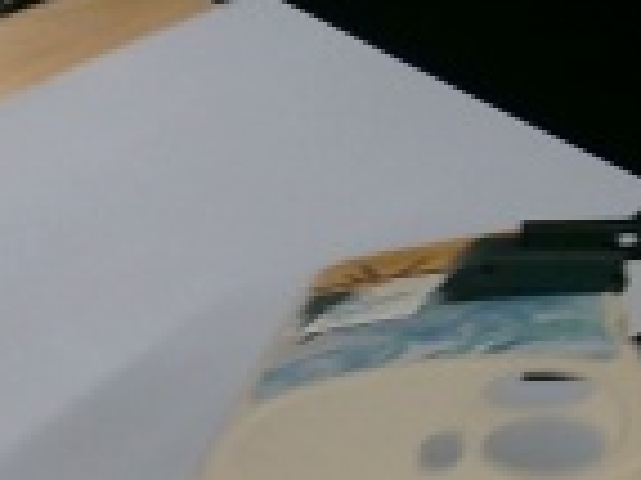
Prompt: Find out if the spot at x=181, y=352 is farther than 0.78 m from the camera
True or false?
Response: false

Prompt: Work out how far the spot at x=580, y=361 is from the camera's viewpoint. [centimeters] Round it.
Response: 22

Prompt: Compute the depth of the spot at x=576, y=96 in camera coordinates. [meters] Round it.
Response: 1.24

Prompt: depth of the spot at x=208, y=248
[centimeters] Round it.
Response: 45

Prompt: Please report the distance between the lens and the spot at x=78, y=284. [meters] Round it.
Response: 0.41

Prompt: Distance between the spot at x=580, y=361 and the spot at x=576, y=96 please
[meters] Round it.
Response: 1.06

